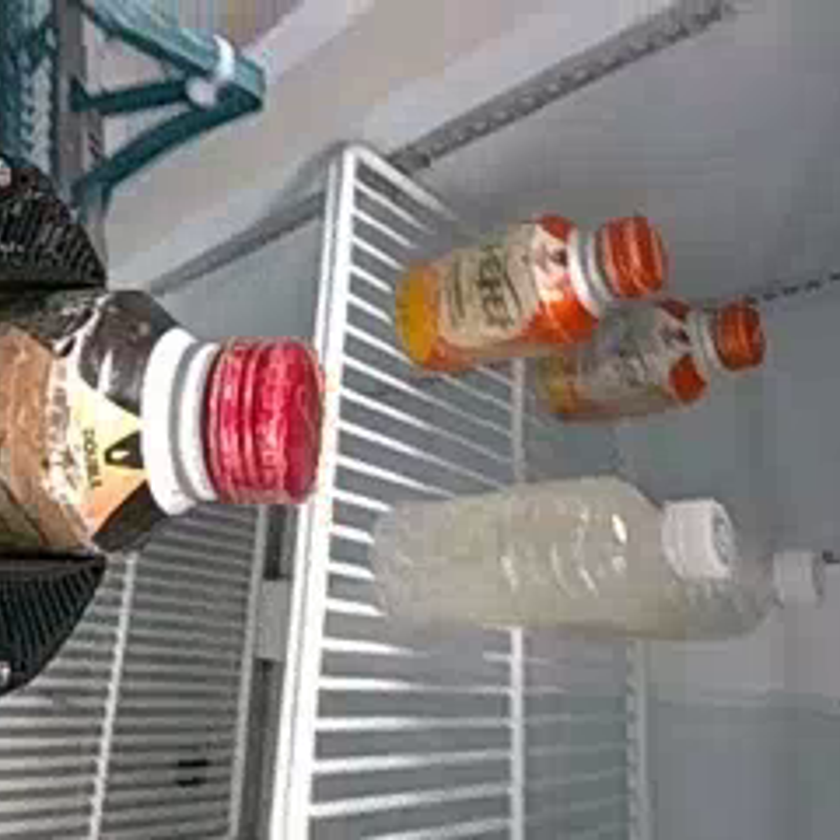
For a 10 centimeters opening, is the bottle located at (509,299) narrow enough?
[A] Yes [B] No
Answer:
[A]
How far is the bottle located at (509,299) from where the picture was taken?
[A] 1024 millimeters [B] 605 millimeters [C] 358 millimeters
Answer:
[C]
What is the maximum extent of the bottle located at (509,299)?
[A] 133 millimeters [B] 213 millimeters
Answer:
[A]
